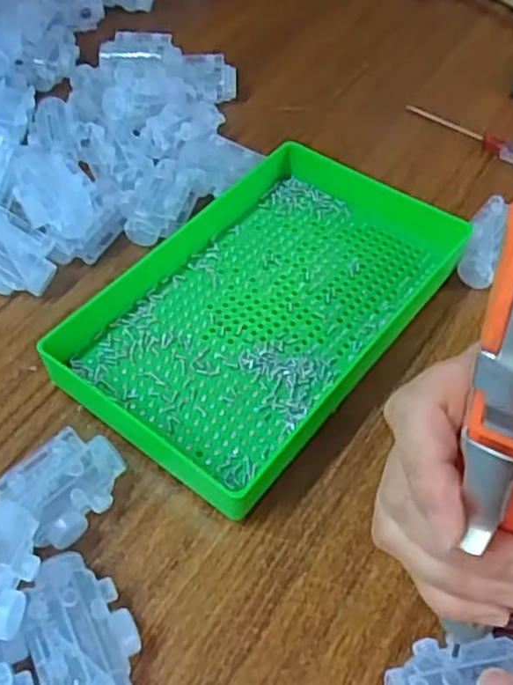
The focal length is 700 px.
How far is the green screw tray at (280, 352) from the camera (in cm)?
44.2
